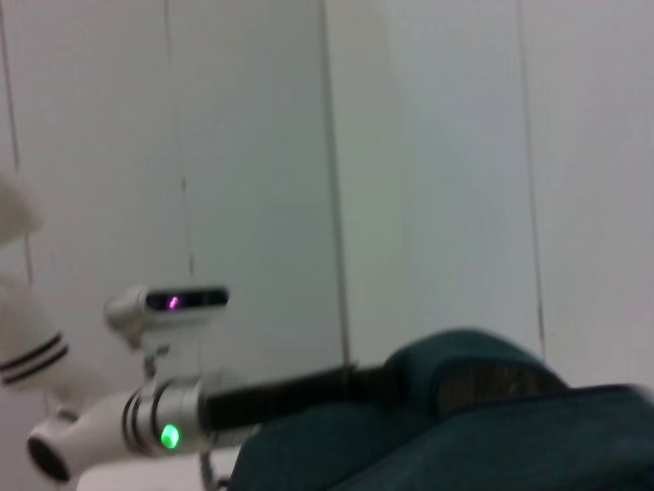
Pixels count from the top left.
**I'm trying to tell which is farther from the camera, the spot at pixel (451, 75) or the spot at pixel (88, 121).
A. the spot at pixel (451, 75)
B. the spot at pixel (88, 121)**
B

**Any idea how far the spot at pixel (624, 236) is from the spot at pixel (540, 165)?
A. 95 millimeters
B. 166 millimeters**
B

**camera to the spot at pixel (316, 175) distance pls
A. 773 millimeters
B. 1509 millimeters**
B

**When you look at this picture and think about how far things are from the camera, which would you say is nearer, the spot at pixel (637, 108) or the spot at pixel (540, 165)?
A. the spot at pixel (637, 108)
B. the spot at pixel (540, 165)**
A

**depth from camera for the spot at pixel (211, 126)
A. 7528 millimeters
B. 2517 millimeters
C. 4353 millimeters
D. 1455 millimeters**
D

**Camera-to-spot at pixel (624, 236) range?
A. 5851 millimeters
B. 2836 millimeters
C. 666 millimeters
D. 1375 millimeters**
C

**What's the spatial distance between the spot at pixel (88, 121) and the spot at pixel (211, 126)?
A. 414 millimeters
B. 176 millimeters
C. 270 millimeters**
C

